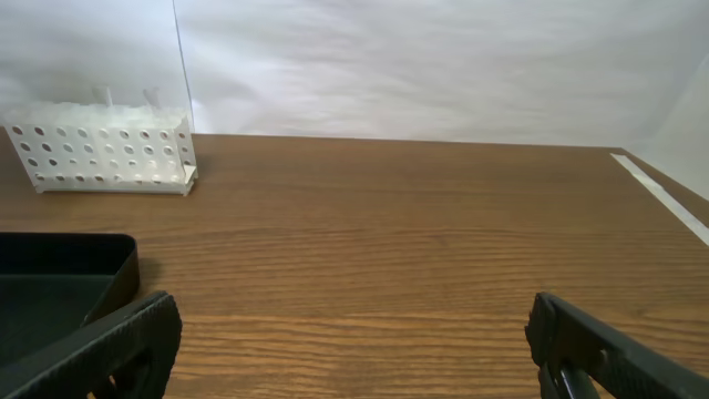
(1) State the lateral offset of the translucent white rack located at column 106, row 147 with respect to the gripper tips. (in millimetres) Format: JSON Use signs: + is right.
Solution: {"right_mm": -303}
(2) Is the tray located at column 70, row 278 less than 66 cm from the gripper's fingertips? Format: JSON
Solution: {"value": true}
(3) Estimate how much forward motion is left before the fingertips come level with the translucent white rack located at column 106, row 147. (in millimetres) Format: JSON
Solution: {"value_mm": 291}
